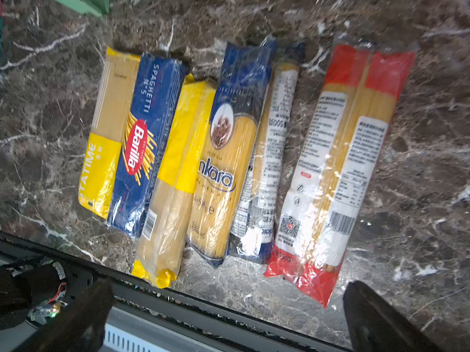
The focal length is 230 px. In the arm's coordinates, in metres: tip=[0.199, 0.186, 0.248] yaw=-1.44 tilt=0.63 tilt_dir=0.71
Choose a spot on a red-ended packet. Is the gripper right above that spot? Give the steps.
Red-ended packet: pixel (366, 77)
Spot straight below the gripper: (288, 210)
Gap right in the picture: about 0.088 m
Gap up in the picture: about 0.143 m
Picture right, in the arm's axes = (cos(yaw), sin(yaw)) = (cos(-1.44), sin(-1.44)) = (0.130, -0.991)
Picture up, in the arm's axes = (-sin(yaw), cos(yaw)) = (0.991, 0.130)
Move = gap right * picture right + gap up * picture up = 0.088 * (0.130, -0.991) + 0.143 * (0.991, 0.130) = (0.153, -0.069) m
Goal = tip + move = (0.199, 0.186) + (0.153, -0.069) = (0.352, 0.117) m
Length of the move = sqrt(0.153^2 + (-0.069)^2) = 0.168 m
Lined up (within 0.02 m)? 0.168 >= 0.02, so no
